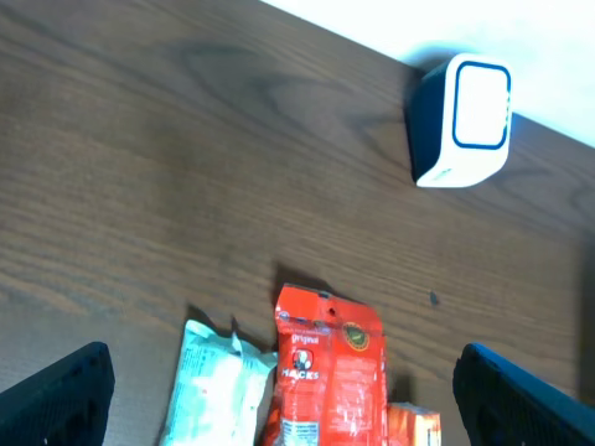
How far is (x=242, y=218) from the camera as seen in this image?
1.225 feet

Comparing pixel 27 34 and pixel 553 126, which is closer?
pixel 27 34

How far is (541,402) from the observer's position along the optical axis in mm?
68

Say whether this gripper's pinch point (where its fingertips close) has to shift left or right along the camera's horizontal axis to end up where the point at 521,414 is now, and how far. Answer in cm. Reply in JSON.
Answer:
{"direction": "right", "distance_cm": 4.5}

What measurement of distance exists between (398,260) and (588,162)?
1.173 ft

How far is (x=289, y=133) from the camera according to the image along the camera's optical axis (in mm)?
410

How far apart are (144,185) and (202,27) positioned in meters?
0.175

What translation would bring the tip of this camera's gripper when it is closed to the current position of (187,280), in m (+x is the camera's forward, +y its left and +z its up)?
(0.249, 0.090, -0.016)

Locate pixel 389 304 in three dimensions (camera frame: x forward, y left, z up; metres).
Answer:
(0.414, -0.093, -0.083)

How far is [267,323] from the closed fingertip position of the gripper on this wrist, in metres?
0.275

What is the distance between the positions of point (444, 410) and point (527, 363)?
4.99 inches

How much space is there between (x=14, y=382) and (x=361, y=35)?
1.530 ft

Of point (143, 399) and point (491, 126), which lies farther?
point (491, 126)

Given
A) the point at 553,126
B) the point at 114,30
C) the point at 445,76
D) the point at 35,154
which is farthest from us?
the point at 553,126

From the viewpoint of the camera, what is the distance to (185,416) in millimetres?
299

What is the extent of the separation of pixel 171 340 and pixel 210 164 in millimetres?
160

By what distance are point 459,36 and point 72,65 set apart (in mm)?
389

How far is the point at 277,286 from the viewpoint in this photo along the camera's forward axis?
0.373 m

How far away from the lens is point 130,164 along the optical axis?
346 mm

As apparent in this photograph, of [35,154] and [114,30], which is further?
[114,30]

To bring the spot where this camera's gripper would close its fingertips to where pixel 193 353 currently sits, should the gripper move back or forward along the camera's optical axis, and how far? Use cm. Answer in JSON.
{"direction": "forward", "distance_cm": 21.8}

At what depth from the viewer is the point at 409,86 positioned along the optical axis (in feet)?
1.582

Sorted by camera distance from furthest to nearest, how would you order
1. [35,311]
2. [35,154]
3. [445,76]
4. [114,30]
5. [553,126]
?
[553,126] > [445,76] > [114,30] > [35,154] > [35,311]

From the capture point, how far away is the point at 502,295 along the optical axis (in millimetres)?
471

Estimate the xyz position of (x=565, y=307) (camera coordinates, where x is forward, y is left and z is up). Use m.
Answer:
(0.505, -0.329, -0.104)

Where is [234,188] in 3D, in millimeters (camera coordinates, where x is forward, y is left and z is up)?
(377, 59, 32)

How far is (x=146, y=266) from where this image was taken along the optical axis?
13.14 inches
